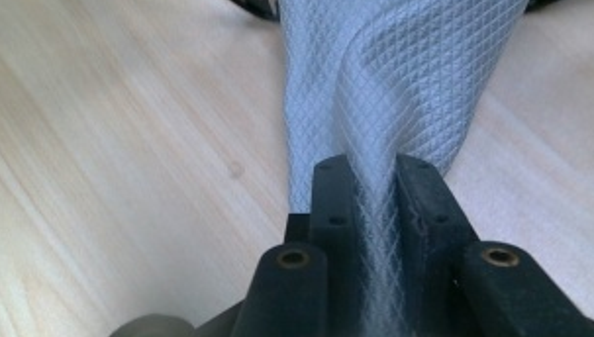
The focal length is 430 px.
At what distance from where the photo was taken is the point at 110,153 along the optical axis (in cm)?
16.3

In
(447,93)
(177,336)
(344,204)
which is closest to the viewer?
(177,336)

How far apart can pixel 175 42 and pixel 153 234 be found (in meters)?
0.074

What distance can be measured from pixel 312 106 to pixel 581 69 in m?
0.092

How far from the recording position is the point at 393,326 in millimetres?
84

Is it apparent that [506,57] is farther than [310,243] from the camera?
Yes

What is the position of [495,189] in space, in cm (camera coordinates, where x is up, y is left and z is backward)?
(-0.7, -6.3, -13.0)

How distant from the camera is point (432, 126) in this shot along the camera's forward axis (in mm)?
108

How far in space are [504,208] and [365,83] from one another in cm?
6.5

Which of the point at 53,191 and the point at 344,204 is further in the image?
the point at 53,191

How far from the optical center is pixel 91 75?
17.4 centimetres

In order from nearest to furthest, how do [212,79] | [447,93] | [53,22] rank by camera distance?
1. [447,93]
2. [212,79]
3. [53,22]

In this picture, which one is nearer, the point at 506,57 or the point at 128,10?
the point at 506,57

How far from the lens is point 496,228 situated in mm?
127

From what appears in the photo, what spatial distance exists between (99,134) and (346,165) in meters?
0.112

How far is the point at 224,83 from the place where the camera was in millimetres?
160

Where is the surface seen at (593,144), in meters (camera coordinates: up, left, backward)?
(0.008, -0.094, -0.127)

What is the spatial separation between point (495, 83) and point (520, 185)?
3.6 cm

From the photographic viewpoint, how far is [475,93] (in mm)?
110

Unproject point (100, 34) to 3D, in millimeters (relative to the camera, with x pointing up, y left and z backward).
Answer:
(54, 79, -178)

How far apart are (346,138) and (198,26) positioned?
97 millimetres

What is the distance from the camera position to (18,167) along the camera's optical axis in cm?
17.0

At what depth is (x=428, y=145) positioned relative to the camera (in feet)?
0.354
